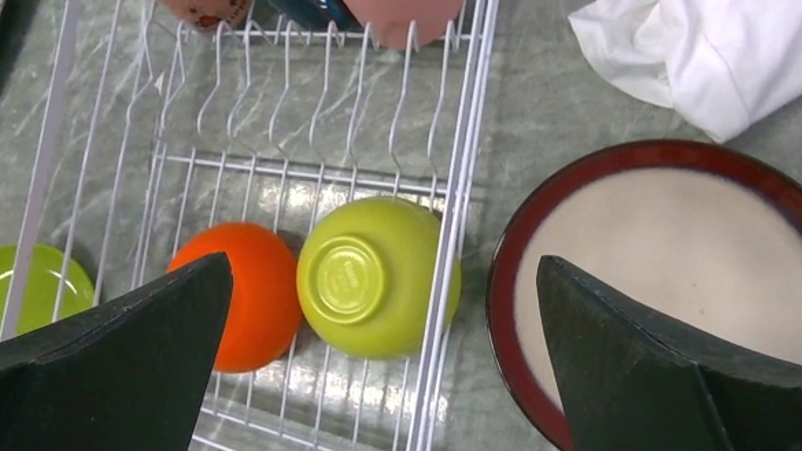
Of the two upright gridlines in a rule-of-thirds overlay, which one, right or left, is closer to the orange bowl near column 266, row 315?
left
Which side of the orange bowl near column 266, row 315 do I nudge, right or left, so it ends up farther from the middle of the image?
right
